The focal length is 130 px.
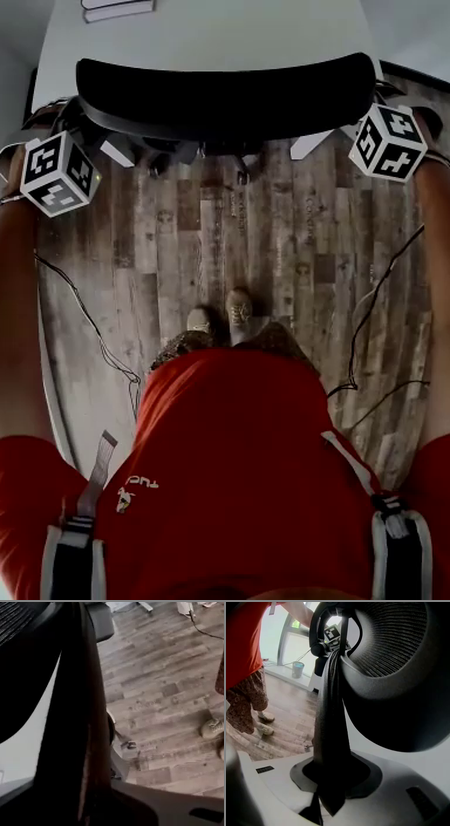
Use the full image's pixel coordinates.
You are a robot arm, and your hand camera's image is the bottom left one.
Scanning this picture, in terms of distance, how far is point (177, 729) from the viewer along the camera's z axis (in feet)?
3.17

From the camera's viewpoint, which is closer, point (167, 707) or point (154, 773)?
point (154, 773)

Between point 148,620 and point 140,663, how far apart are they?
2.519 ft

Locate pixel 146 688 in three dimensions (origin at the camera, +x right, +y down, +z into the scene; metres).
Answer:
(0.306, -0.215, 1.190)

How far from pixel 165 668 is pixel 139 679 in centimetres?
25.0

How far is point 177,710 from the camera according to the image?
40.31 inches

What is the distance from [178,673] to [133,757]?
2.558 feet

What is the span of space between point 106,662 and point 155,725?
899 millimetres

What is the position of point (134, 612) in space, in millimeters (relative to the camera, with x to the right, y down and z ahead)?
(437, -1471, 1775)

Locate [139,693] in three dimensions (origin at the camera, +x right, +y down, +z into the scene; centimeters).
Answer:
(24.4, -17.1, 119.3)

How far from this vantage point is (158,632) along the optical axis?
4.712 ft

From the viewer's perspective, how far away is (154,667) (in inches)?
49.31

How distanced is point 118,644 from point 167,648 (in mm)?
584

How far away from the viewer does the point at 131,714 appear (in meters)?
1.14

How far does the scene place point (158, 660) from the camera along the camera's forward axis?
127.0 cm

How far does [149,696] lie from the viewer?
1151mm

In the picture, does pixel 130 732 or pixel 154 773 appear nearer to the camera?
pixel 154 773

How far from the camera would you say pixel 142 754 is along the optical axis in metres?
0.98

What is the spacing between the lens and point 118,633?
1673 mm

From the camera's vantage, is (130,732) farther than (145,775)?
Yes

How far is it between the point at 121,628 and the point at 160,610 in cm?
60.3
